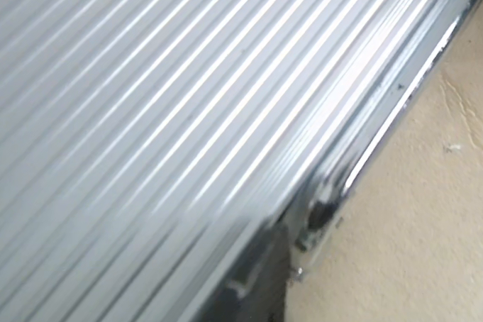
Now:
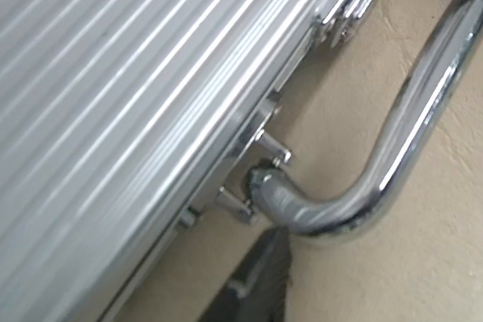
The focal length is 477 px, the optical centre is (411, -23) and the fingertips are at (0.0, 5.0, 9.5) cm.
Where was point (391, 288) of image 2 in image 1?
[433, 292]
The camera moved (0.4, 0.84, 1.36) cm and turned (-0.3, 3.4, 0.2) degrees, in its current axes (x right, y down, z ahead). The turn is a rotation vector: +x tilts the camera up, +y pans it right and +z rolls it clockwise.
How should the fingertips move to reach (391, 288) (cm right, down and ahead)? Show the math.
Same point in image 1: (433, 292)
Lens distortion: small
Without the rotation = (433, 292) rotated by (0.3, -3.4, -0.2) degrees = (406, 288)
Parallax in x = 406 − 391 = 15 px
Pixels from centre = 406 − 411 = -5 px
Depth = (focal length × move right − pixels from centre × move ahead) / parallax = (477 × 0.4 − (-5) × 1.36) / 15 = (190.8 − (-6.8)) / 15 = 197.6 / 15 = 13.2 cm
Right of the camera ≈ -0.5 cm
Down from the camera ≈ 8.1 cm
Offset = (right, down, depth) − fingertips = (-0.5, 8.1, 13.2) − (0.0, 5.0, 9.5) = (-0.5, 3.1, 3.7) cm
Would the fingertips close on that exact spot? no
